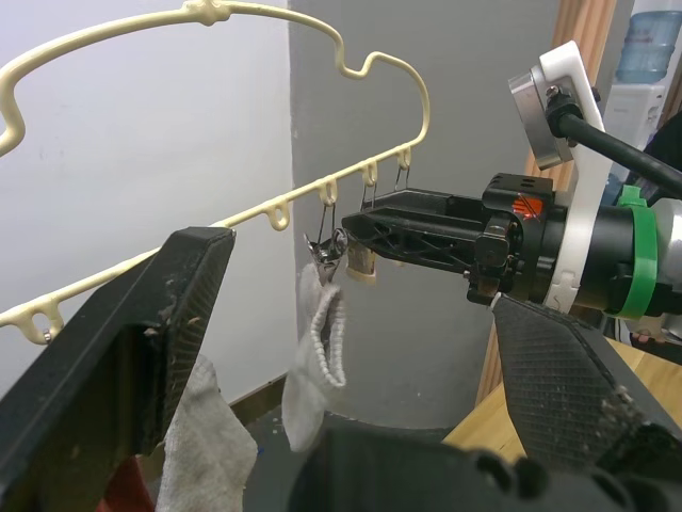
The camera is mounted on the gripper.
* **front-most of the spot at (41, 435), the spot at (205, 314):** The spot at (41, 435).
* **lens-to-spot at (358, 222) distance:** 0.201 m.
* **sensor-to-spot at (418, 257) distance:** 0.190 m.
* **the spot at (418, 257) → the spot at (534, 364) length:** 0.107 m.
* **the spot at (140, 324) or the spot at (534, 364) nearer camera:** The spot at (140, 324).
